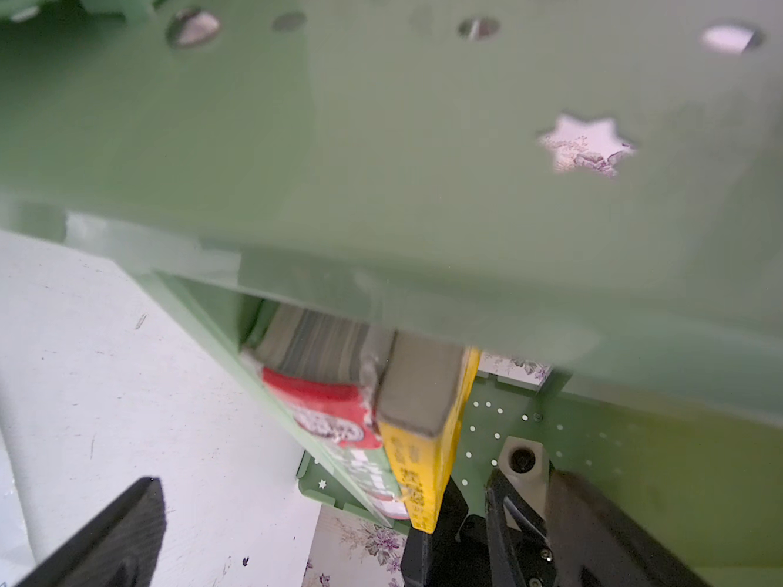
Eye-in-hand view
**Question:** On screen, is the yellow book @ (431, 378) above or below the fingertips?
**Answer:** above

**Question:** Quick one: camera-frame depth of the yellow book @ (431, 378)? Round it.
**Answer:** 8 cm

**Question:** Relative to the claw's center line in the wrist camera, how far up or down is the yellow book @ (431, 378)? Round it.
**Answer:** up: 3 cm

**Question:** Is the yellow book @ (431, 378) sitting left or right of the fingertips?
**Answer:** right

